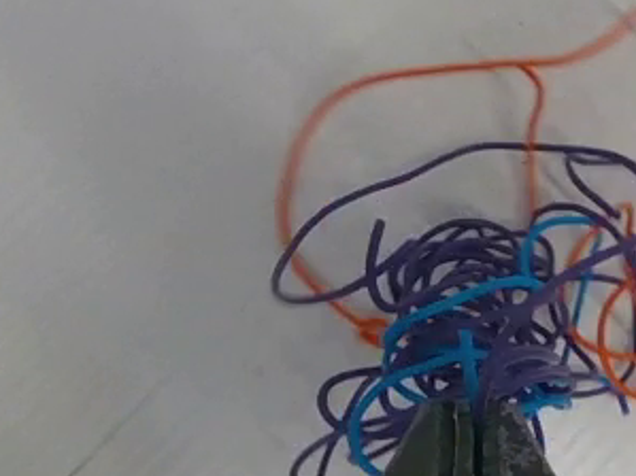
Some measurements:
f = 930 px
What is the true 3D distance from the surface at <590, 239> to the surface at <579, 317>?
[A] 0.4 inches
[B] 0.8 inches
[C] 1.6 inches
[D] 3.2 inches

B

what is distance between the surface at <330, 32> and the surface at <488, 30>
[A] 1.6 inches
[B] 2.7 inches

A

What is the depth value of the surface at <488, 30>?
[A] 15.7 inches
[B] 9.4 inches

B

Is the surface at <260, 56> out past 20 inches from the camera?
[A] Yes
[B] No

B

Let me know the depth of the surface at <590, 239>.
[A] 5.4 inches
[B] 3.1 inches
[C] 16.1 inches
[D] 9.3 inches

D

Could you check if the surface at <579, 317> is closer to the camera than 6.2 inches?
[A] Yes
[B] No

B

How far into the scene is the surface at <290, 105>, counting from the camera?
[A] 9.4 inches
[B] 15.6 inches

A

